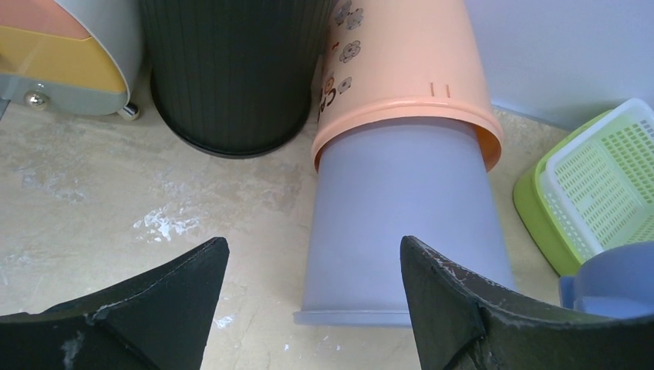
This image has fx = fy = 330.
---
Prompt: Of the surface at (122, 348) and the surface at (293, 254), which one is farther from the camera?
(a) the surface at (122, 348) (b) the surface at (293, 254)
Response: (b) the surface at (293, 254)

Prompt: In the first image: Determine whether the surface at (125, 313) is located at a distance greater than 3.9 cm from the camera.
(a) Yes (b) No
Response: (a) Yes

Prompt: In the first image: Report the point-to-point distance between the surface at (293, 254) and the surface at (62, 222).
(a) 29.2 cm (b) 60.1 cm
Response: (a) 29.2 cm

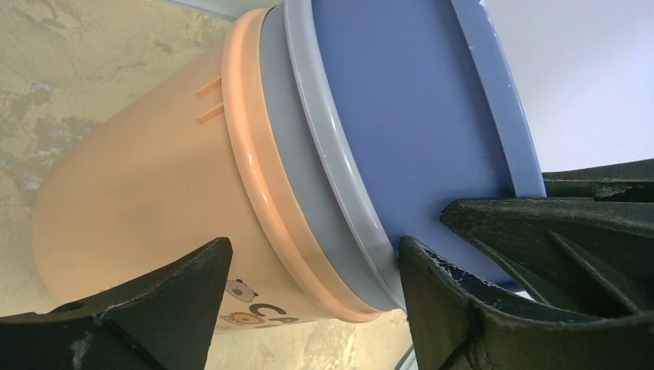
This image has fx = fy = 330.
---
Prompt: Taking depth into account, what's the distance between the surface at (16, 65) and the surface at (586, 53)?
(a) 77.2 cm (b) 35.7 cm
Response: (a) 77.2 cm

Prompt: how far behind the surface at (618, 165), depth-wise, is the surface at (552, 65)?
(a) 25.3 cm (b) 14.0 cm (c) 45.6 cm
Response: (c) 45.6 cm

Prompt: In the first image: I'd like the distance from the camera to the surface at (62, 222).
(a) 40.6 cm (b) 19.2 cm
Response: (a) 40.6 cm

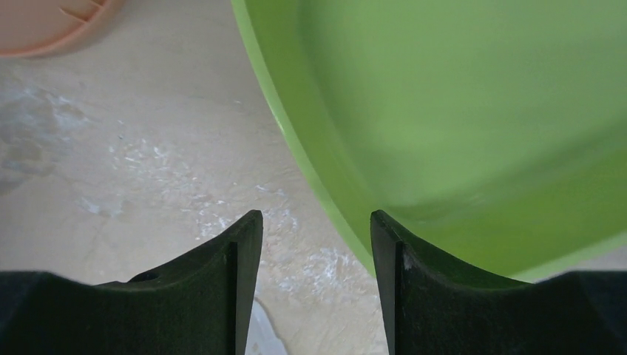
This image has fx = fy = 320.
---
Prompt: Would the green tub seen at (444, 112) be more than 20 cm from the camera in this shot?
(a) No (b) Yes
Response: (b) Yes

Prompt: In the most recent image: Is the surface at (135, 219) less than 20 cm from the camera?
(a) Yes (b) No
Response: (b) No

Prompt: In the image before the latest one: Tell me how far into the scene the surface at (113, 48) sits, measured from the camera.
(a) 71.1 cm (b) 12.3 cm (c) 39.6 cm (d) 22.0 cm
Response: (c) 39.6 cm

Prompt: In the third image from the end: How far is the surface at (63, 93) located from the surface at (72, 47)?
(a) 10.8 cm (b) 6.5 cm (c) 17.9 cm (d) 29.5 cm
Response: (a) 10.8 cm

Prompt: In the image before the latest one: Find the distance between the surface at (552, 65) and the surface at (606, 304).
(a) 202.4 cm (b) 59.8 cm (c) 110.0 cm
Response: (b) 59.8 cm

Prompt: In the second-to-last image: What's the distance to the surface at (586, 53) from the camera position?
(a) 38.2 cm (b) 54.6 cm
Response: (b) 54.6 cm

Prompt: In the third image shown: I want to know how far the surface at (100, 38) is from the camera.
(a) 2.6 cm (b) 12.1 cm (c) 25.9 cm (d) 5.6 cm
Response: (c) 25.9 cm

